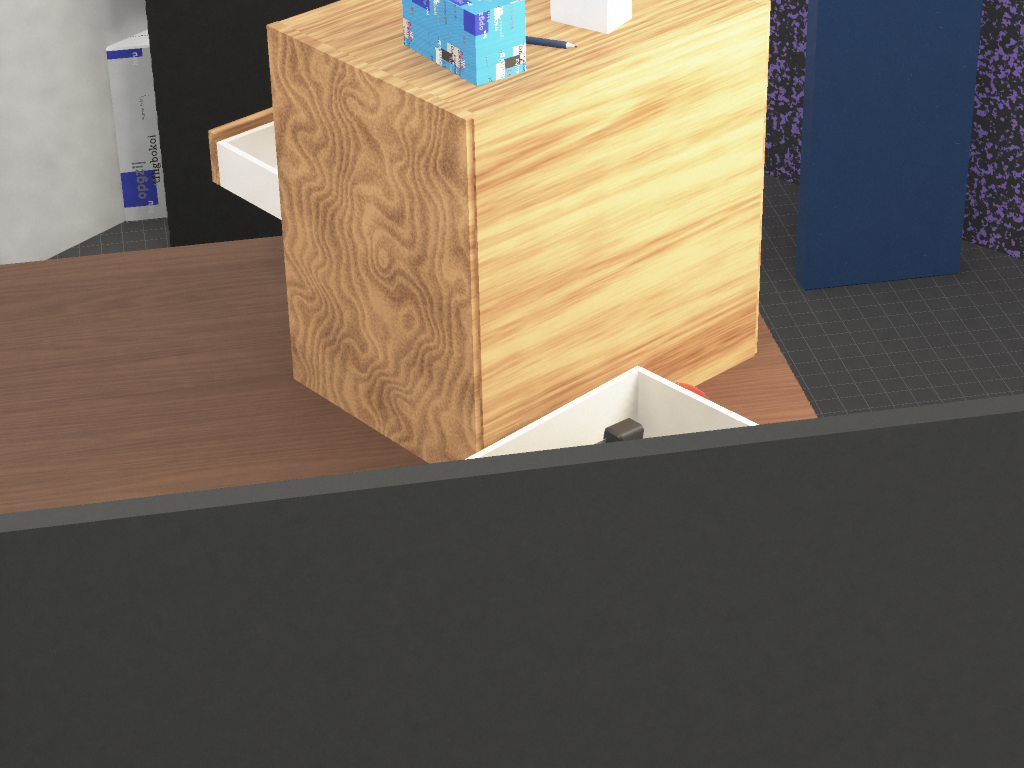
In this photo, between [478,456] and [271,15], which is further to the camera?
[271,15]

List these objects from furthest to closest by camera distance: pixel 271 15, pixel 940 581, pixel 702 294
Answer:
pixel 271 15 → pixel 702 294 → pixel 940 581

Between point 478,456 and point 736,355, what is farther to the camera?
point 736,355

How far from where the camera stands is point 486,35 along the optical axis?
234.9 cm

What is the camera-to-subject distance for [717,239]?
2627 mm

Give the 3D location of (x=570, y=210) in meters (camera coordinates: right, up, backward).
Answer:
(0.059, 0.175, -2.448)

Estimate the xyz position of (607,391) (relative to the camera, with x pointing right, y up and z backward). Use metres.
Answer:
(0.097, -0.008, -2.476)

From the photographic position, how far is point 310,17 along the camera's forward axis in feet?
8.282

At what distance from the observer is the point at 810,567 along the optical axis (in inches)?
62.84

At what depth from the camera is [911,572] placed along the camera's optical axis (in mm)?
1614

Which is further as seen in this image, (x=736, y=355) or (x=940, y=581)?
(x=736, y=355)

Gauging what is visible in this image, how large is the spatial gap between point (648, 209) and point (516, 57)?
24.5 centimetres

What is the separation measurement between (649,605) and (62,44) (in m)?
3.463

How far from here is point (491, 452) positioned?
2.377 m

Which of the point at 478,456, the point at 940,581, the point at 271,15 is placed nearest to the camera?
the point at 940,581

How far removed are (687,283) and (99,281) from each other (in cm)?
75.6

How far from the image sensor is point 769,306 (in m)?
4.743

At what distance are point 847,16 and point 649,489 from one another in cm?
309.8

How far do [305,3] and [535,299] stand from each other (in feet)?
7.873

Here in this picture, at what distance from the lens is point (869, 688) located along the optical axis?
1.660m

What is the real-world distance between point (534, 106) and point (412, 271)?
228 mm

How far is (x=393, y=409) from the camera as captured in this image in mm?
2593

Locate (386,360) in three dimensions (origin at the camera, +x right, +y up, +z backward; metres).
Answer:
(-0.133, 0.025, -2.568)
